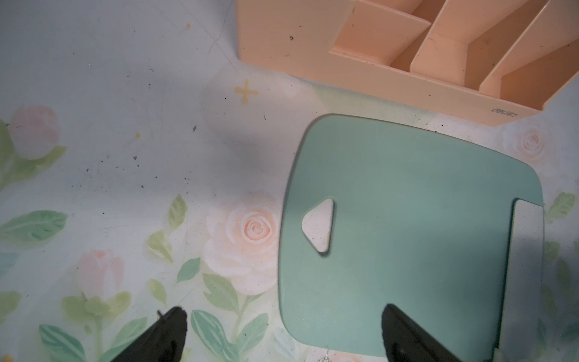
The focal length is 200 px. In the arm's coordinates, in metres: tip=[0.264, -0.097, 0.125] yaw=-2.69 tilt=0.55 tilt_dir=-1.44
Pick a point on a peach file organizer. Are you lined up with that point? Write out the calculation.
Peach file organizer: pixel (477, 61)
Where the gripper would land: (264, 243)
Gap right in the image ≈ 0.221 m
Gap up in the image ≈ 0.179 m
Image right, in the arm's axes = (cos(yaw), sin(yaw)) = (cos(-2.69), sin(-2.69)) = (-0.900, -0.436)
Image up, in the arm's axes = (-sin(yaw), cos(yaw)) = (0.436, -0.900)
Move = gap right × image right + gap up × image up = 0.221 × (-0.900, -0.436) + 0.179 × (0.436, -0.900) = (-0.121, -0.257) m
New position = tip + move = (0.264, -0.097) + (-0.121, -0.257) = (0.143, -0.354) m
Distance to move = √((-0.121)² + (-0.257)²) = 0.284 m
Lined up (within 0.02 m)? 0.284 ≥ 0.02, so no
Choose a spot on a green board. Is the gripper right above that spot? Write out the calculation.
Green board: pixel (423, 191)
Where the gripper would land: (264, 243)
Gap right in the image ≈ 0.189 m
Gap up in the image ≈ 0.051 m
Image right, in the arm's axes = (cos(yaw), sin(yaw)) = (cos(-2.69), sin(-2.69)) = (-0.900, -0.436)
Image up, in the arm's axes = (-sin(yaw), cos(yaw)) = (0.436, -0.900)
Move = gap right × image right + gap up × image up = 0.189 × (-0.900, -0.436) + 0.051 × (0.436, -0.900) = (-0.148, -0.128) m
New position = tip + move = (0.264, -0.097) + (-0.148, -0.128) = (0.116, -0.225) m
Distance to move = √((-0.148)² + (-0.128)²) = 0.196 m
Lined up (within 0.02 m)? 0.196 ≥ 0.02, so no
